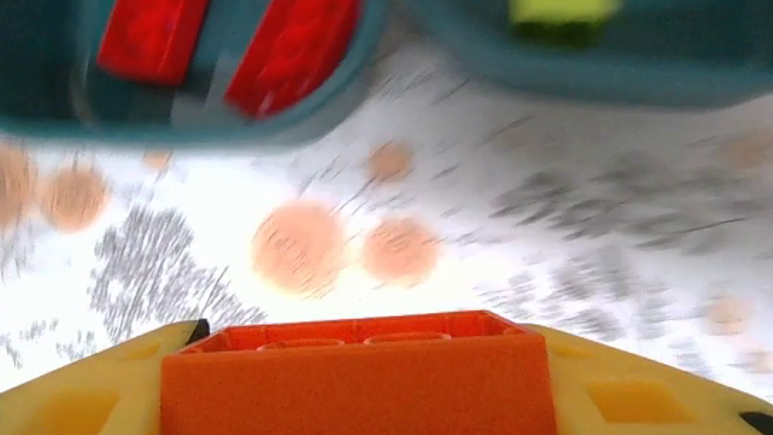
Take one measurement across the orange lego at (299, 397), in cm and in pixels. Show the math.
True size ≈ 4.4 cm
Opposite edges: (160, 397), (551, 397)
Size in pixels = 551 - 160 = 391 px
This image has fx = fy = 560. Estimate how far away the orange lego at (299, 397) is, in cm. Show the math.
Distance = focal length * true size / size in pixels = 560 * 4.4 / 391 = 6.3 cm
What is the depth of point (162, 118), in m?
0.25
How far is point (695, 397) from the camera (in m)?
0.07
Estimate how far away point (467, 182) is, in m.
0.23
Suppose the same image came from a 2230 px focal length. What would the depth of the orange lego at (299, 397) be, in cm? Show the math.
Distance = focal length * true size / size in pixels = 2230 * 4.4 / 391 = 25.1 cm
